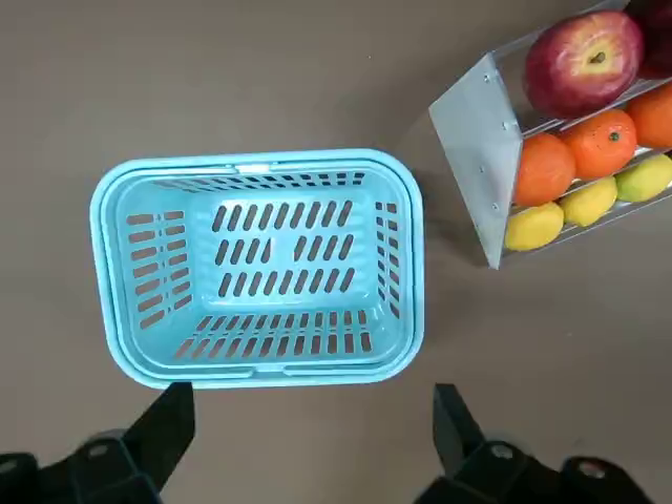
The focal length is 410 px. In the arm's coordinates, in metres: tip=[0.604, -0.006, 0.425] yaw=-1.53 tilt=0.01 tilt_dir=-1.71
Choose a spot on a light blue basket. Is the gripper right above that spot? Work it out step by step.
Light blue basket: pixel (253, 270)
Spot straight below the gripper: (333, 255)
Gap right in the picture ≈ -0.114 m
Gap up in the picture ≈ -0.021 m
Picture right, in the arm's axes = (cos(yaw), sin(yaw)) = (cos(-1.53), sin(-1.53)) = (0.041, -0.999)
Picture up, in the arm's axes = (-sin(yaw), cos(yaw)) = (0.999, 0.041)
Move = gap right × picture right + gap up × picture up = -0.114 × (0.041, -0.999) + (-0.021) × (0.999, 0.041) = (-0.026, 0.113) m
New position = tip + move = (0.604, -0.006) + (-0.026, 0.113) = (0.578, 0.107) m
Length of the move = √((-0.026)² + 0.113²) = 0.116 m
Lined up (within 0.02 m)? 0.116 ≥ 0.02, so no
